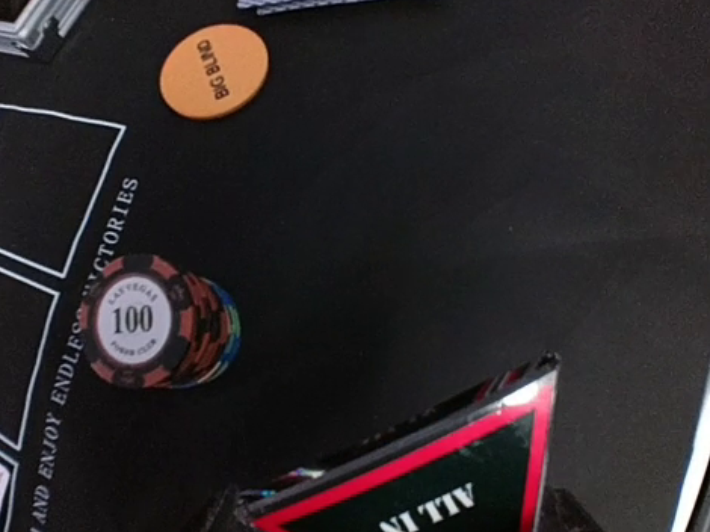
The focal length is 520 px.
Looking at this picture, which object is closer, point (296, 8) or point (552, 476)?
point (552, 476)

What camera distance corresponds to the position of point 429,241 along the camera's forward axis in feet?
0.595

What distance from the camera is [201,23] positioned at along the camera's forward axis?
8.45 inches

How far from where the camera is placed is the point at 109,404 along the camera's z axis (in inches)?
7.08

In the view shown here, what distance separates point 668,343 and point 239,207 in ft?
0.554

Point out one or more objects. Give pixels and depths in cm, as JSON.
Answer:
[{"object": "orange disc", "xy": [213, 70], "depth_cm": 20.3}, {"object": "black mat", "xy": [438, 204], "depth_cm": 18.4}]

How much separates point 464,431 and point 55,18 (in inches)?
10.33

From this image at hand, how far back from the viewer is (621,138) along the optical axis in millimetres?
183

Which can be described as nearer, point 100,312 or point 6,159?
point 100,312

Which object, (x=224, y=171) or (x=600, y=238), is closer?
(x=600, y=238)

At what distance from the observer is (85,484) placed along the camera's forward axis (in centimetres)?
17.4

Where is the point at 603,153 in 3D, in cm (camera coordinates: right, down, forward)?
(9.7, -4.4, 18.2)

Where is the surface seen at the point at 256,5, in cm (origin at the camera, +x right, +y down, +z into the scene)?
(-4.5, -11.5, 20.7)

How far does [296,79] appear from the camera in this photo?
202 millimetres

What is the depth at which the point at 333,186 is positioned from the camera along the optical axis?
19.0cm

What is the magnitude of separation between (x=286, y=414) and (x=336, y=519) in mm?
88

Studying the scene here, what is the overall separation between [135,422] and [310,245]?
9.5 centimetres

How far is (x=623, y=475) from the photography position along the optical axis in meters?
0.155
